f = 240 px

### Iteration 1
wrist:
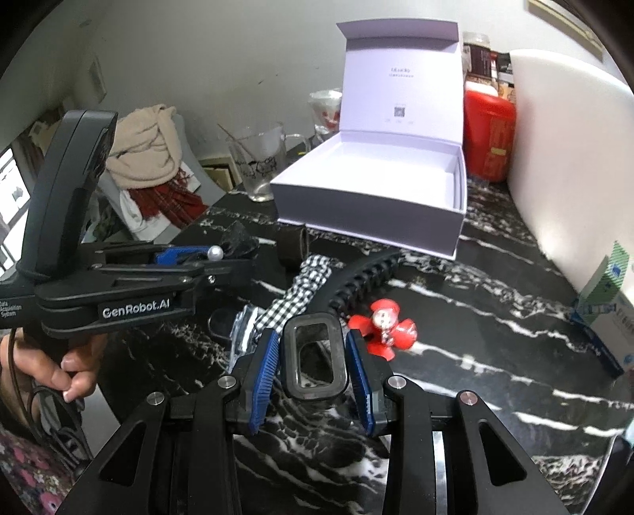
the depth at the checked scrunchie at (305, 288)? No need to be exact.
Approx. 0.19 meters
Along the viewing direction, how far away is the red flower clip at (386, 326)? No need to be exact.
Approx. 0.16 meters
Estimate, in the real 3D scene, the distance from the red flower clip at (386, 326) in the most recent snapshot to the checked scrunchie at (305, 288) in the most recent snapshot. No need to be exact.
Approx. 0.07 meters

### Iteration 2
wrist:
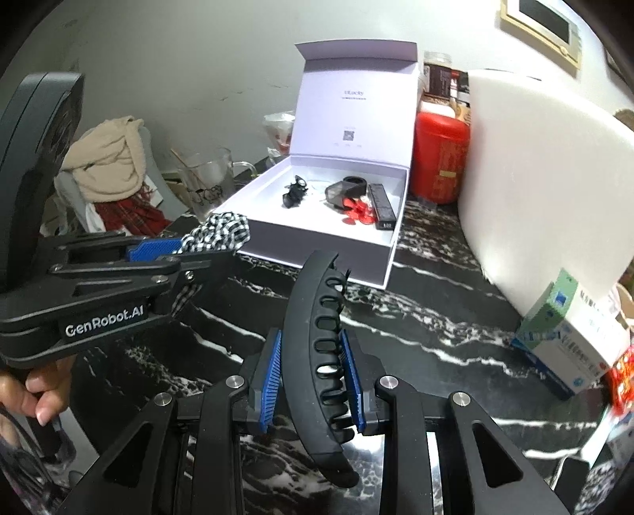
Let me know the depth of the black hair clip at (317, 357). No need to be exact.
Approx. 0.10 meters
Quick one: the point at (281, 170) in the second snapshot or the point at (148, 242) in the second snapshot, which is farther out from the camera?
The point at (281, 170) in the second snapshot
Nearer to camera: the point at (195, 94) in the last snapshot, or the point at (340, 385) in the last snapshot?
The point at (340, 385) in the last snapshot
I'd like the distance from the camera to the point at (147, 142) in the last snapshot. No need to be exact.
Approx. 0.72 meters
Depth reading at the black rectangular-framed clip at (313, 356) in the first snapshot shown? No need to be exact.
Approx. 0.18 meters
